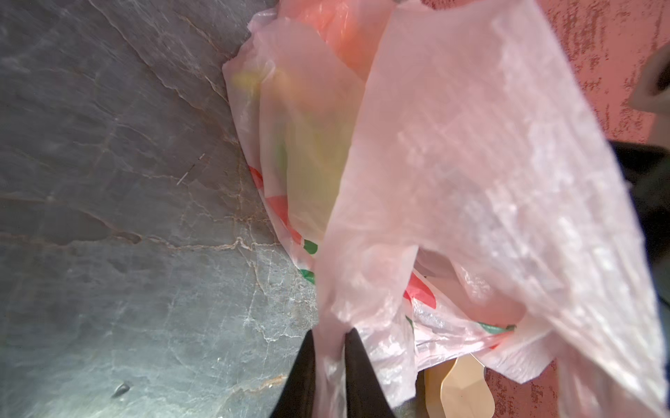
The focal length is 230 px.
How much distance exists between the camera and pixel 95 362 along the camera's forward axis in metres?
0.11

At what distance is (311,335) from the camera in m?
0.09

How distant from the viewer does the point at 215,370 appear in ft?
0.50

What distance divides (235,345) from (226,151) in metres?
0.12

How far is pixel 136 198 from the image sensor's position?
12.7 cm

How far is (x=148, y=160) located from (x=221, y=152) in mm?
41

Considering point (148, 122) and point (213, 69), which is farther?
point (213, 69)

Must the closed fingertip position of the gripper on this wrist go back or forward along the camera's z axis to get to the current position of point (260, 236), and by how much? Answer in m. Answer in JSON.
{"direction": "forward", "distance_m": 0.084}

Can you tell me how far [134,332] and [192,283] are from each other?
33mm

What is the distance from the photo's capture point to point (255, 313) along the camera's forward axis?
0.17m

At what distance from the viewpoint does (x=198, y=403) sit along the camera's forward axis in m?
0.14

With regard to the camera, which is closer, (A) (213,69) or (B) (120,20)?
(B) (120,20)

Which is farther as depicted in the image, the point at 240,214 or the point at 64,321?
the point at 240,214

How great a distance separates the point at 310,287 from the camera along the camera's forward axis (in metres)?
0.21

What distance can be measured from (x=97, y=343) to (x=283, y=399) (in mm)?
114

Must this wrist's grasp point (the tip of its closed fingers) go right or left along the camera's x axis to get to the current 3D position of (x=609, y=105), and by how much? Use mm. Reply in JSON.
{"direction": "right", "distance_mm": 497}

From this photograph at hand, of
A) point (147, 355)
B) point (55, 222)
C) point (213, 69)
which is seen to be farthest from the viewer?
point (213, 69)

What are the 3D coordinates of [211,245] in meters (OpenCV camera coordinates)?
(-0.078, 0.023, 0.154)

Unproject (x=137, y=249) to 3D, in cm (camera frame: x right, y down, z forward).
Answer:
(-10.4, 2.1, 12.6)

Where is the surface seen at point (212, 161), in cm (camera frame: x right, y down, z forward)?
(-7.9, -2.8, 15.5)

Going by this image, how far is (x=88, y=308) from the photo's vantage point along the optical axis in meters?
0.11

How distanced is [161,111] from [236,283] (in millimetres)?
110

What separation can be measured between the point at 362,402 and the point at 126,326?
0.13m

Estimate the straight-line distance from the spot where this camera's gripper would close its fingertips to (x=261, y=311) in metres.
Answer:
0.10

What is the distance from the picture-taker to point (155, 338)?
0.429ft

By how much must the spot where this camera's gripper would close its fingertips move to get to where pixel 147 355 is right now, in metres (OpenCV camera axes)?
(-0.100, 0.024, 0.034)

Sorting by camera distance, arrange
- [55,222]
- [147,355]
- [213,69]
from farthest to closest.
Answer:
1. [213,69]
2. [147,355]
3. [55,222]
